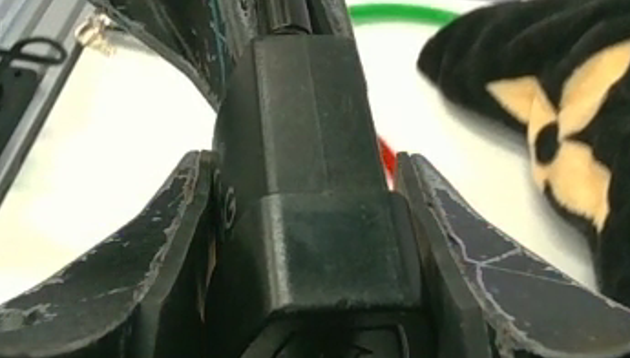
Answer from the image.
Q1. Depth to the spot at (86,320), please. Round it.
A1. Approx. 8 centimetres

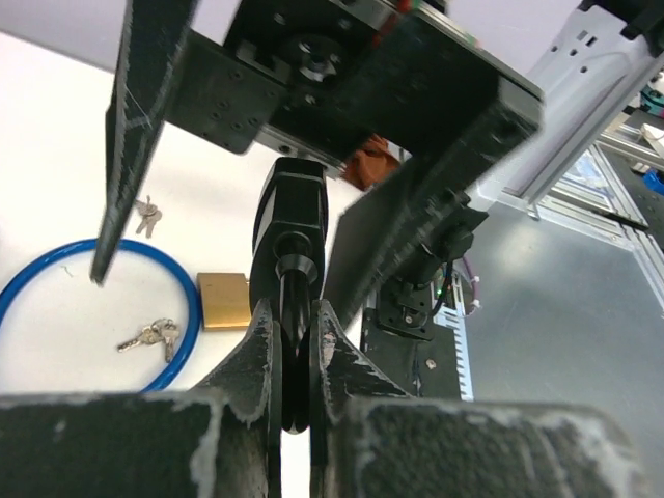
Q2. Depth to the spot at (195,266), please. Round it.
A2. Approx. 48 centimetres

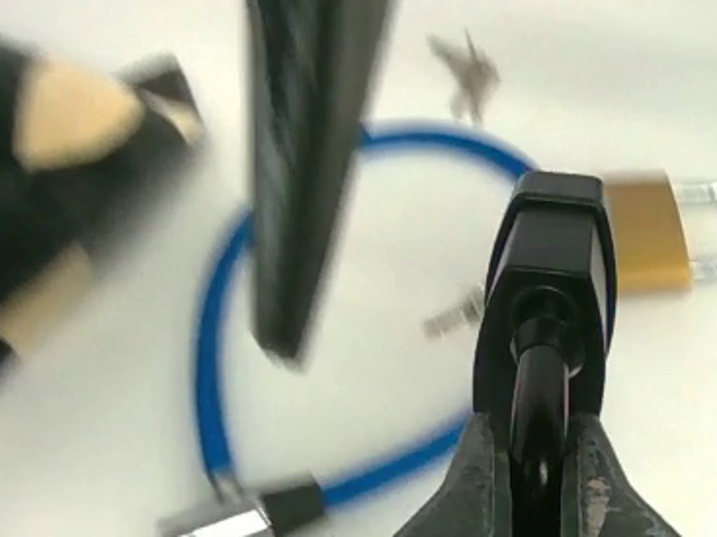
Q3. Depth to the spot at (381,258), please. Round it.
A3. Approx. 43 centimetres

